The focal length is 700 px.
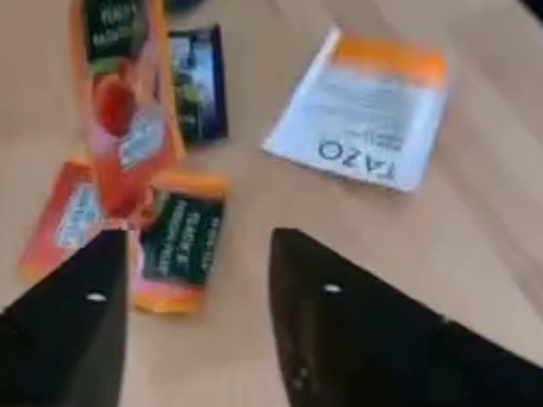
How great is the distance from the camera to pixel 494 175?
31.3 cm

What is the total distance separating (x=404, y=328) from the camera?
0.257 feet

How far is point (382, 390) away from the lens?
0.073 meters

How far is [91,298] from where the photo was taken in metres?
0.078

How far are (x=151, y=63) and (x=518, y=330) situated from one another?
161 mm

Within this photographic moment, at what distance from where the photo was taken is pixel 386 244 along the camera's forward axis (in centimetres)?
29.1

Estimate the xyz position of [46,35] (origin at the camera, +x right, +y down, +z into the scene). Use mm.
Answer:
(-119, -89, 353)

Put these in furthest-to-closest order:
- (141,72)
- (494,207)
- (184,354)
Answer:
(494,207) > (184,354) > (141,72)

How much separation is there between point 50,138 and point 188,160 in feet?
0.218

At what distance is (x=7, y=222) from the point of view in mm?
286

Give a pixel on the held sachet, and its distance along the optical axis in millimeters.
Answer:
(119,102), 236 millimeters

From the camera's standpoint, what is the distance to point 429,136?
316 mm

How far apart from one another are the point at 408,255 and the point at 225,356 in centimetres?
8.2

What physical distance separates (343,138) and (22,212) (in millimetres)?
144

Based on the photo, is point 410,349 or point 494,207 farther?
point 494,207

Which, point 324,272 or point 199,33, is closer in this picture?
point 324,272

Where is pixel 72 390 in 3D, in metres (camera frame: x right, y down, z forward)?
(-0.018, 0.017, 0.061)

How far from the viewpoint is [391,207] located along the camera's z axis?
0.301 meters
